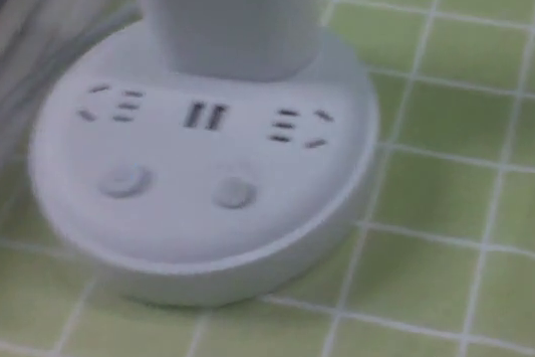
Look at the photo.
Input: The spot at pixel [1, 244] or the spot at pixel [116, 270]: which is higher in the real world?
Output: The spot at pixel [116, 270]
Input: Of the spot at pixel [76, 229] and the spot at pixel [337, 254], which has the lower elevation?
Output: The spot at pixel [337, 254]
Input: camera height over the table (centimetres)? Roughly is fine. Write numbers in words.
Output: Thirty-two centimetres
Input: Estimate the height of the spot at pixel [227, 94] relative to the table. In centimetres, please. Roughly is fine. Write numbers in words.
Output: Three centimetres
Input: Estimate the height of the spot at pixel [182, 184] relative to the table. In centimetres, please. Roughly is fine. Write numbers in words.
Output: Three centimetres
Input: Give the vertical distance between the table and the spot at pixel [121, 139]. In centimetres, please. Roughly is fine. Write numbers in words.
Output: Three centimetres
